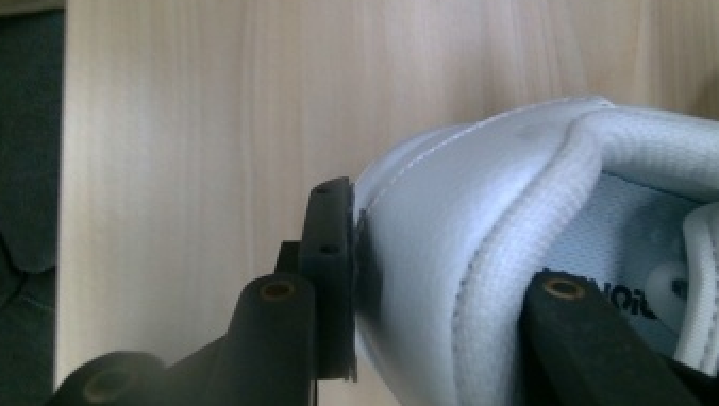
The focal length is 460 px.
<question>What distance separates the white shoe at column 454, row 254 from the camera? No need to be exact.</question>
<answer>Around 77 mm</answer>
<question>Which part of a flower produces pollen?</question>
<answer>The anther</answer>
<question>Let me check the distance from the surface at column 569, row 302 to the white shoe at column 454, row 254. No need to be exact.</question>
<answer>Around 19 mm</answer>
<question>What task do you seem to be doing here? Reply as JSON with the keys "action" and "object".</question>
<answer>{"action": "grasping", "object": "white shoe"}</answer>
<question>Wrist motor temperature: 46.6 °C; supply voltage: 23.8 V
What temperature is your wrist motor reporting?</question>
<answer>46.6 °C</answer>
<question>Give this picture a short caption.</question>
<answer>Gripper grasping a white shoe</answer>
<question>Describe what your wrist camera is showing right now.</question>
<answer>A white shoe with a padded collar is between the black fingers of my gripper, with one finger outside it and the other reaching into the opening. Behind it is a pale, wood-grained surface. A dark area is visible along the left edge of the view.</answer>
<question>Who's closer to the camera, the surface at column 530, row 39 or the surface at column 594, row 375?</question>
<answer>The surface at column 594, row 375</answer>
